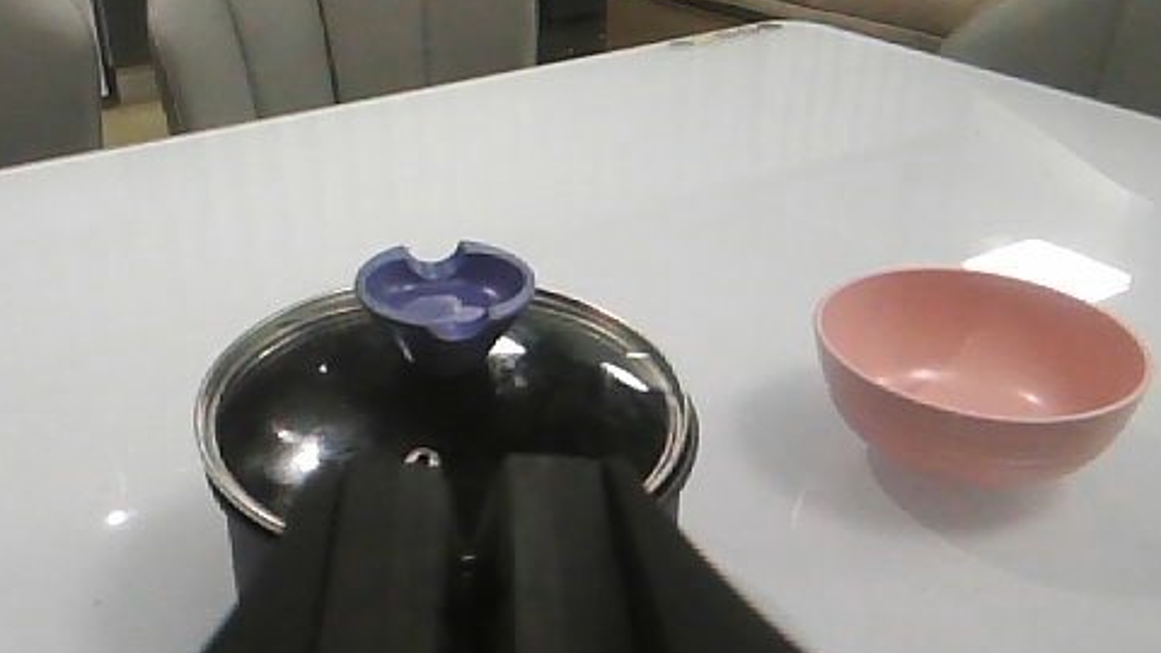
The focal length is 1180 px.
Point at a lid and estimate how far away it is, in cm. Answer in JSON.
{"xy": [318, 388], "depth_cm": 42.8}
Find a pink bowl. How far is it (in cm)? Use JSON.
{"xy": [985, 378], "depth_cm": 57.0}
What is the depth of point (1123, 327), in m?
0.521
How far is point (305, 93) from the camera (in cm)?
147.4
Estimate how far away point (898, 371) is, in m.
0.571
